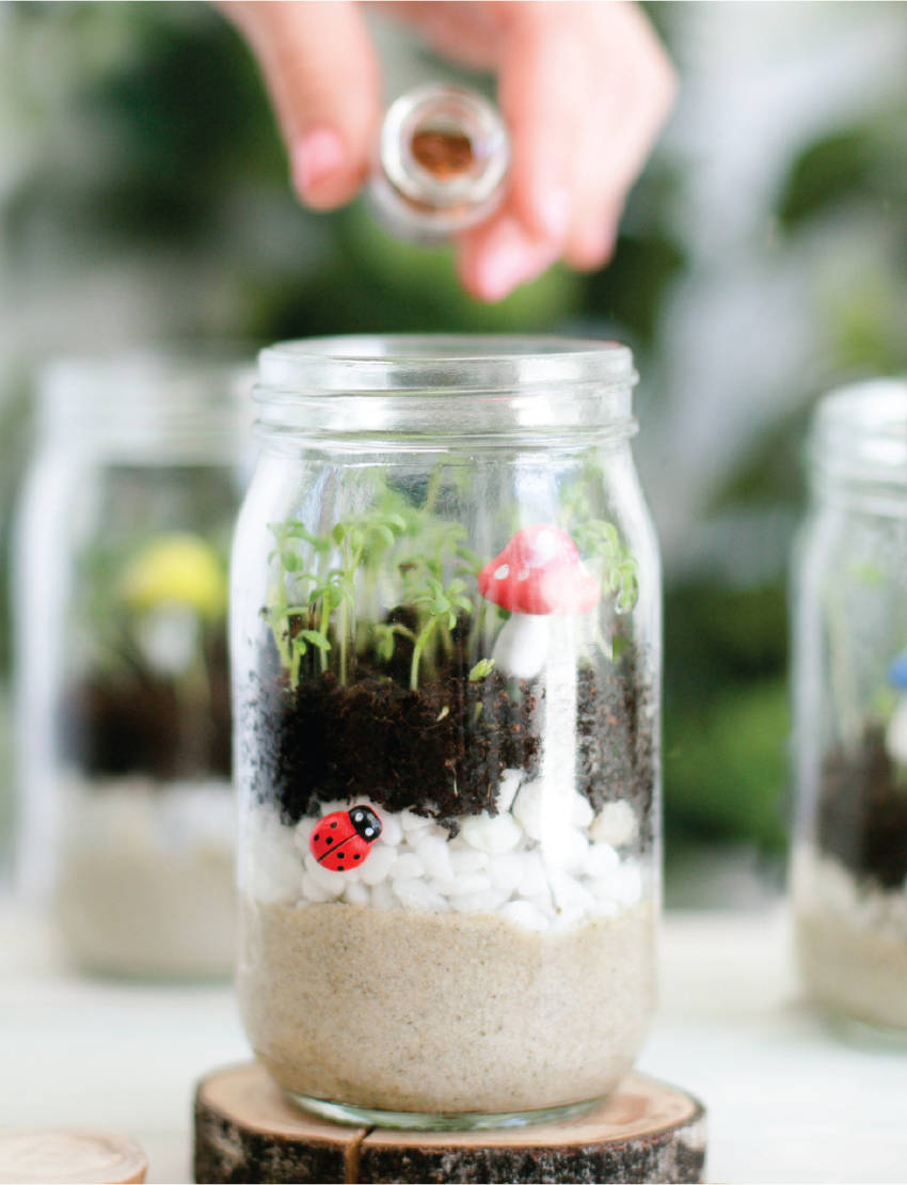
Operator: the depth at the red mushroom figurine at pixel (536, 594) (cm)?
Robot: Approximately 44.0 cm.
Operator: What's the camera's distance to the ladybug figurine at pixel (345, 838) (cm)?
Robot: Approximately 43.8 cm.
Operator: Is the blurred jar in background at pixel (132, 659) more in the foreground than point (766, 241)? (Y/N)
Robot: Y.
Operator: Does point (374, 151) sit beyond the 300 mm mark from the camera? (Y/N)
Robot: Y.
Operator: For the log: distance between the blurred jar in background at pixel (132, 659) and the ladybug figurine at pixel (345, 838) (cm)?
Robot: Approximately 22.2 cm.
